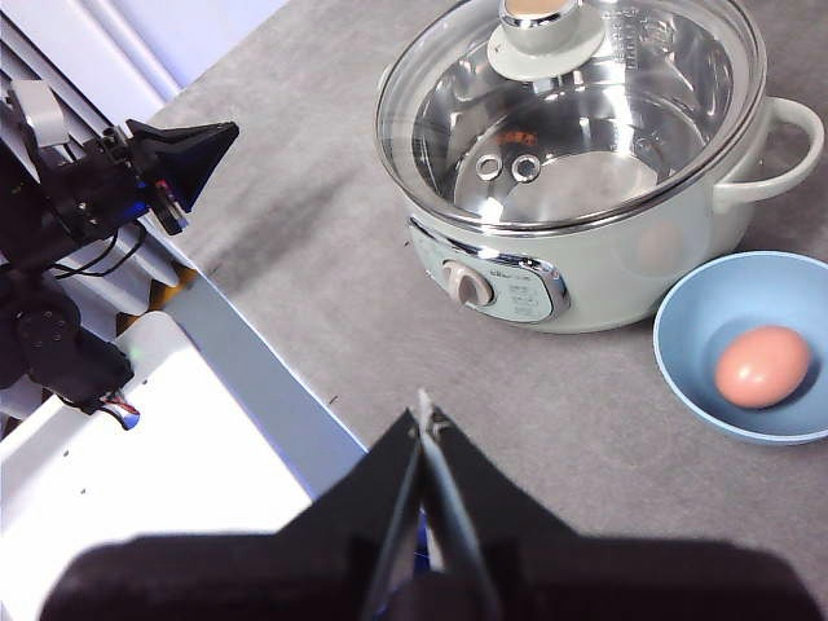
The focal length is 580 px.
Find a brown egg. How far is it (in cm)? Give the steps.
Position in the image: (763, 366)
Edges: (728, 400), (796, 333)
Apparent size = sqrt((796 - 728)^2 + (400 - 333)^2) = 95 px
Physical size ≈ 5.6 cm
Depth = focal length * physical size / apparent size = 580 * 5.6 / 95 = 34.2 cm
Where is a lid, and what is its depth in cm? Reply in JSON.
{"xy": [582, 109], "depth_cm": 45.5}
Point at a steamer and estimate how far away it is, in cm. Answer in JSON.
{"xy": [608, 259], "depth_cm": 33.6}
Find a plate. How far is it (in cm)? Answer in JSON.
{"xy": [705, 337], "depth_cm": 38.4}
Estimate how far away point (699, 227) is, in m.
0.339
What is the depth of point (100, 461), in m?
0.526
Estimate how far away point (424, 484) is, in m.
0.114
